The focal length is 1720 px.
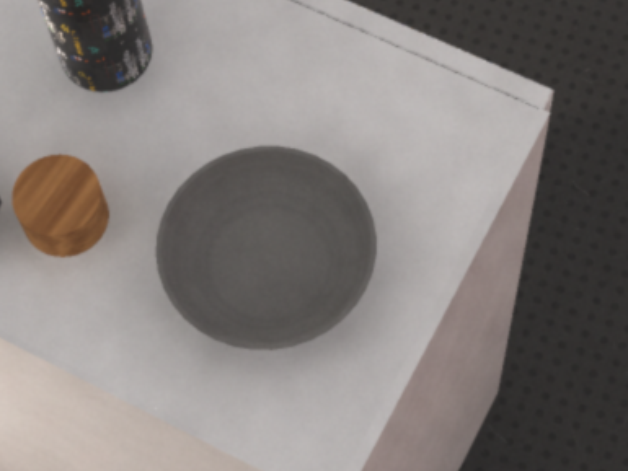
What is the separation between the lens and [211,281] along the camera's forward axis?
3.020 feet

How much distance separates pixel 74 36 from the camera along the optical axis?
0.911 metres

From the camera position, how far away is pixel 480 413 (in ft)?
4.467

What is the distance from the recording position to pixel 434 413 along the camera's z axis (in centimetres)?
107.1

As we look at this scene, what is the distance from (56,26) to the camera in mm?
910

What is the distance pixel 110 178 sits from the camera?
952 millimetres
